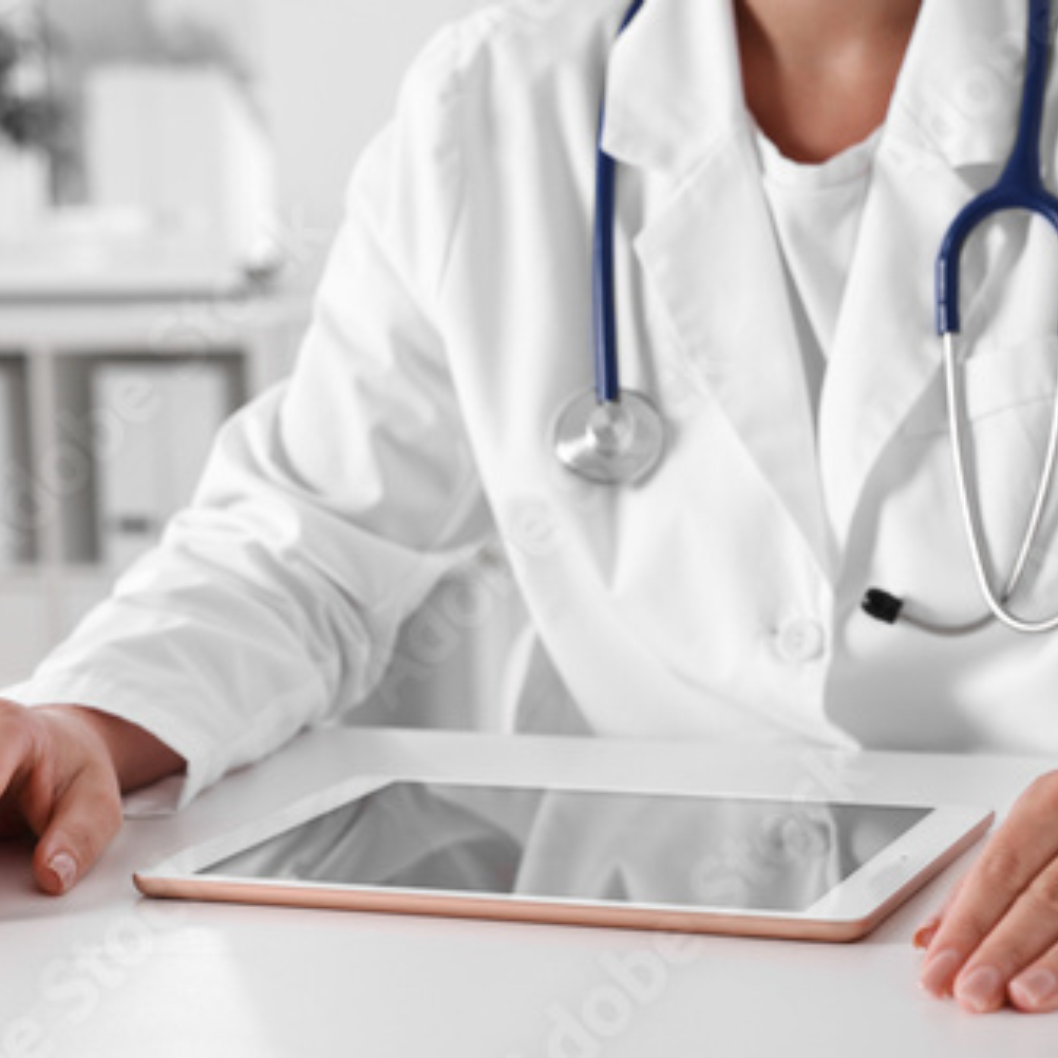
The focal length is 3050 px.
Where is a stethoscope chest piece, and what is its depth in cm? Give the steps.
Pixel: (609, 438)
Edges: (555, 435), (663, 441)
Apparent span = √((663 - 555)² + (441 - 435)²) = 108 px
True span ≈ 4.5 cm
Distance = focal length · true span / apparent span = 3050 · 4.5 / 108 = 127.1 cm
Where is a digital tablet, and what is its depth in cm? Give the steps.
Pixel: (584, 860)
Edges: (140, 872), (958, 853)
Apparent span = √((958 - 140)² + (872 - 853)²) = 818 px
True span ≈ 27.3 cm
Distance = focal length · true span / apparent span = 3050 · 27.3 / 818 = 101.8 cm
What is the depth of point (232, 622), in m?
1.23
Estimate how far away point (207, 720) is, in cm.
115.4
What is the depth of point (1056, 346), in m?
1.21
